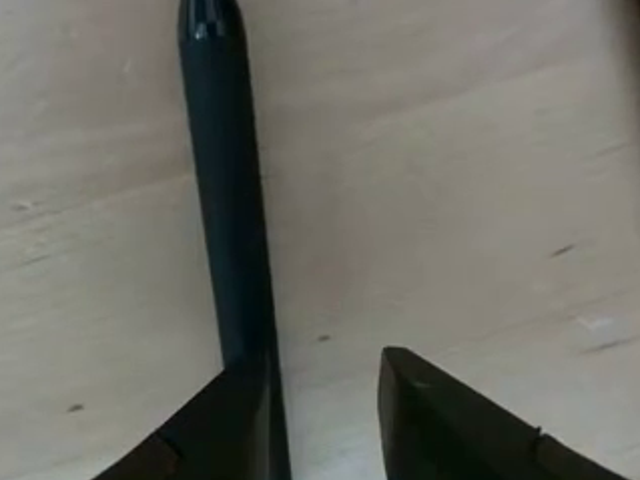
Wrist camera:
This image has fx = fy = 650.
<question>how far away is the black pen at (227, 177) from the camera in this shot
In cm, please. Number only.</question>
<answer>10.2</answer>
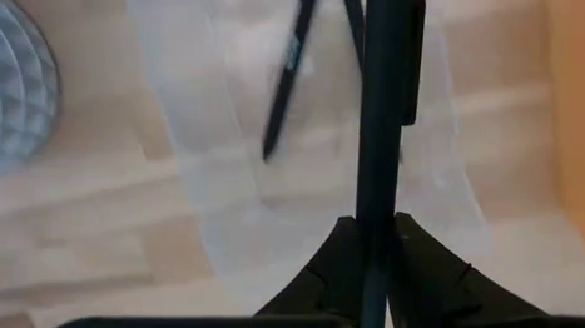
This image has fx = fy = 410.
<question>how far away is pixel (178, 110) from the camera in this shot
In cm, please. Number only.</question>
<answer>27.2</answer>
